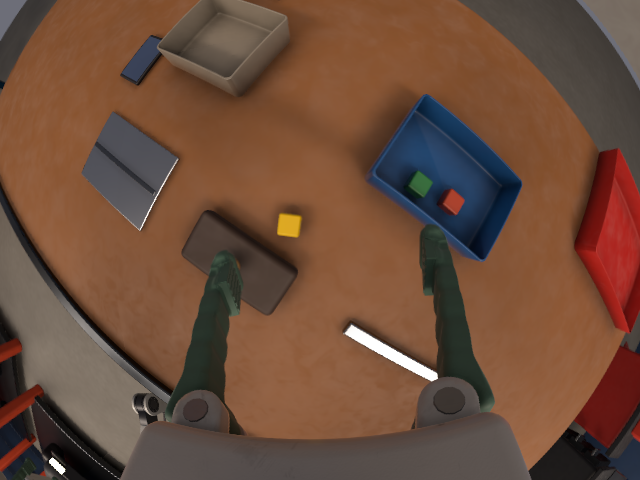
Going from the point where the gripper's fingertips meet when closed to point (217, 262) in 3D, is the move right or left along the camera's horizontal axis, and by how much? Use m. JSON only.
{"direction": "left", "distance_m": 0.072}

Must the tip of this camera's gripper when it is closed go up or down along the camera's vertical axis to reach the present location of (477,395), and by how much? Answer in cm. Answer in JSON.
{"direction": "down", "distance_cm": 3.2}

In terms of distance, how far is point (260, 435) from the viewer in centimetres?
34.8

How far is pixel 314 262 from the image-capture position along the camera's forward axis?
1.067ft

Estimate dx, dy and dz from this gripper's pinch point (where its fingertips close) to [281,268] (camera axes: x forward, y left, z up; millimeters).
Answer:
(121, 49, -20)

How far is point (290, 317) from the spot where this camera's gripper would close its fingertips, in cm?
18.3

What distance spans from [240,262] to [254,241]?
0.030 meters

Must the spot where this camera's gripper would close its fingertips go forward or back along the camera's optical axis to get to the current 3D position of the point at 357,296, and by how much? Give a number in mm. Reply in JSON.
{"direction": "forward", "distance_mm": 154}

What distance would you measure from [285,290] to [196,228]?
0.430 feet

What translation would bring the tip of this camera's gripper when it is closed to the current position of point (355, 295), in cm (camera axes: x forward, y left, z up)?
(15.4, -4.1, -5.9)

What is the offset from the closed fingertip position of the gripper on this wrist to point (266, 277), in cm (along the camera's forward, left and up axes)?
(12.1, 6.7, -3.1)

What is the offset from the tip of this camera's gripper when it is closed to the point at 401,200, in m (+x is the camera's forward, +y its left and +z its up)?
(0.108, -0.087, 0.057)

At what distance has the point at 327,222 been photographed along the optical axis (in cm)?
32.2

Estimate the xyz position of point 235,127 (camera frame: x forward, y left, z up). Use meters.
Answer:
(0.309, 0.111, 0.147)

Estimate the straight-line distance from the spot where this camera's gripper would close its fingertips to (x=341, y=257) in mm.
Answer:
151

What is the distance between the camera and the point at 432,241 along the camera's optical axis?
14.7 centimetres

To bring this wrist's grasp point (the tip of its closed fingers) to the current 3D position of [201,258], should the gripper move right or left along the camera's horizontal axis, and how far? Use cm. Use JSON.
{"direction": "left", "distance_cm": 14.8}

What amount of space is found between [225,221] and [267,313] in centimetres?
12.1

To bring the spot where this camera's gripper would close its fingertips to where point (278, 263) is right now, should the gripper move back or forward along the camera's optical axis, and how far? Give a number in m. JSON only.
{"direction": "forward", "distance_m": 0.121}

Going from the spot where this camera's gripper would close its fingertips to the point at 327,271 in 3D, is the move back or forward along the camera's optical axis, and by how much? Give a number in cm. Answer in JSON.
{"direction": "forward", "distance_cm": 15.0}
